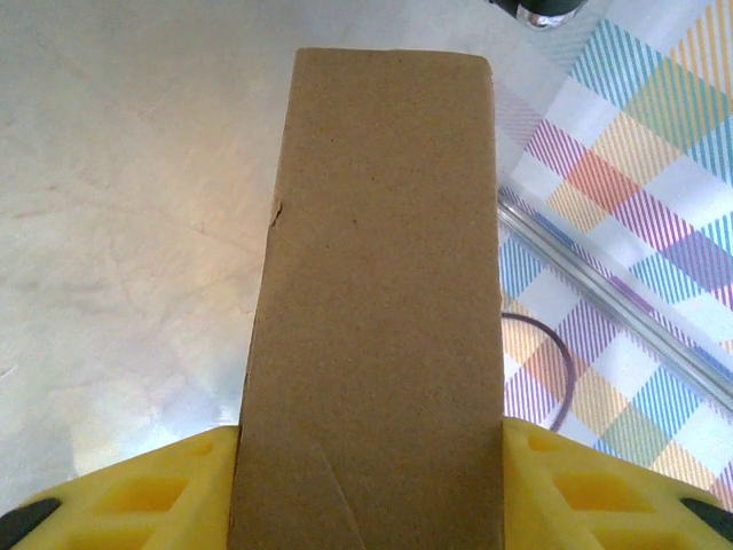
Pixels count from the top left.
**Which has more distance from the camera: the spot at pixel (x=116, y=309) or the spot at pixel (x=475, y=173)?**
The spot at pixel (x=116, y=309)

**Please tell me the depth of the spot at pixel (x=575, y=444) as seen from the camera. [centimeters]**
7.8 cm

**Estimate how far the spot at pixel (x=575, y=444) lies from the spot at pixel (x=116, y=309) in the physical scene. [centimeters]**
18.7 cm

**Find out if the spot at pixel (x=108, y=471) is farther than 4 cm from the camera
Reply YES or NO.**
YES

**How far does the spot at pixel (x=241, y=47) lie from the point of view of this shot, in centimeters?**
14.3 cm

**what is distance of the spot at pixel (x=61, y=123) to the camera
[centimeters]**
11.6 cm

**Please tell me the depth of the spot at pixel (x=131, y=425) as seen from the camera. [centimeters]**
30.7 cm

